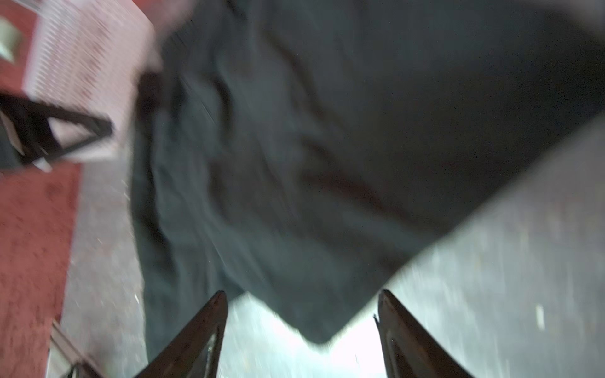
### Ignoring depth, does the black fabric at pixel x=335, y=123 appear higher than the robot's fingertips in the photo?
Yes.

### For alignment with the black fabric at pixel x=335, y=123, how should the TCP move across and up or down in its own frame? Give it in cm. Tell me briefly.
Move 3.9cm to the right and 4.1cm up.

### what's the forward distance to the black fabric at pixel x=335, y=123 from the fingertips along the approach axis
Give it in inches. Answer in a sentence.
Counting only the direction the gripper points, the black fabric at pixel x=335, y=123 is ahead of the jaw tips by 6.1in.

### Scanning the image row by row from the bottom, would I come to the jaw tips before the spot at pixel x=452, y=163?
Yes.

